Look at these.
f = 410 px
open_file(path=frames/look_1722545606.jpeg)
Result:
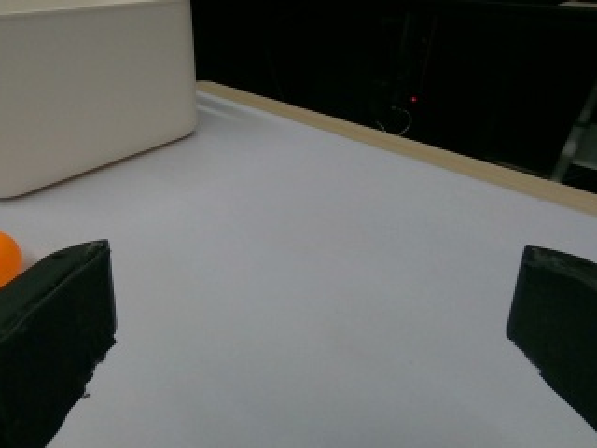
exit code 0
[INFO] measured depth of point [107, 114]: 0.375 metres.
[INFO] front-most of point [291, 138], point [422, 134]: Point [291, 138].
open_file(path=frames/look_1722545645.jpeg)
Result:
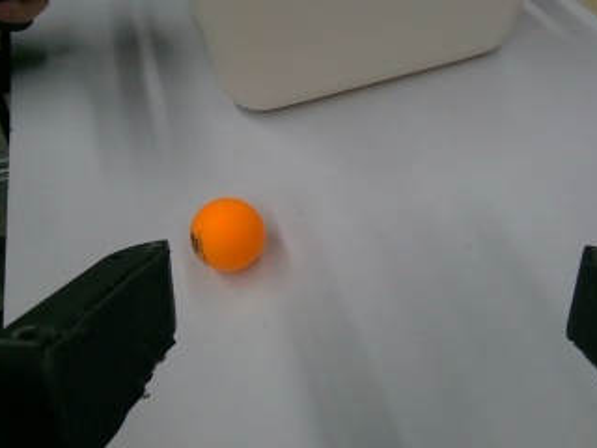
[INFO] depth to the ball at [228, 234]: 0.211 metres.
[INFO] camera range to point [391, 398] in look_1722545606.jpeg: 0.204 metres.
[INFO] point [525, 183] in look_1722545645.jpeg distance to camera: 0.255 metres.
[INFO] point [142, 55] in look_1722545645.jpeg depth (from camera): 0.354 metres.
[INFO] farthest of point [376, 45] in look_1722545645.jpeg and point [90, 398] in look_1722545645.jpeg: Point [376, 45] in look_1722545645.jpeg.
